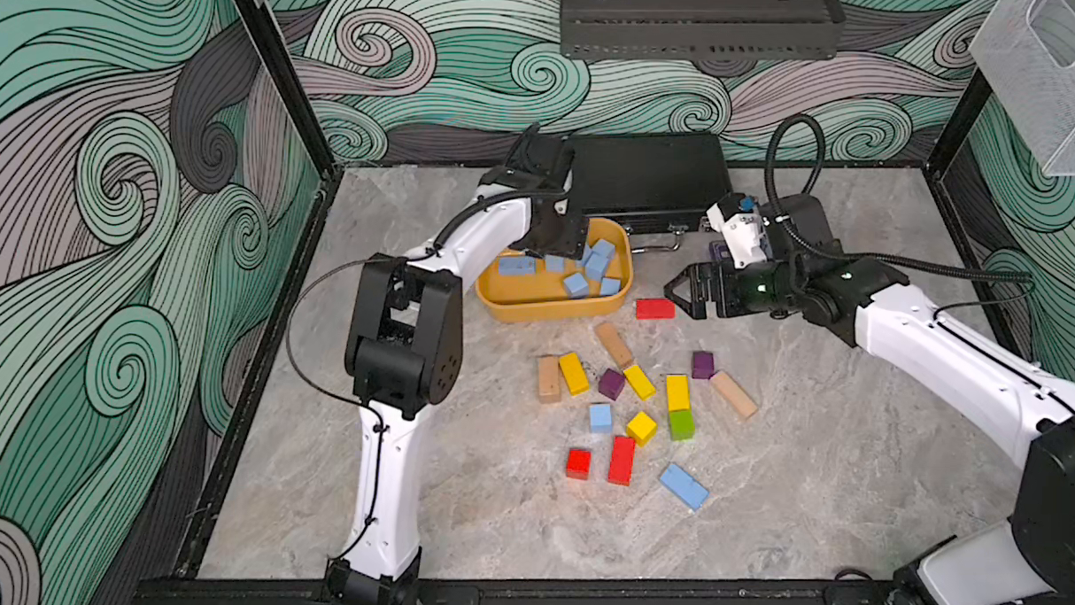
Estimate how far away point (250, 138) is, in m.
1.03
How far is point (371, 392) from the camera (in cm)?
60.6
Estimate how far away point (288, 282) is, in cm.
112.6
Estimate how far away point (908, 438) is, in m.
0.90
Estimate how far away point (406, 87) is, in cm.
114.6
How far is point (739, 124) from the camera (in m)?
1.21
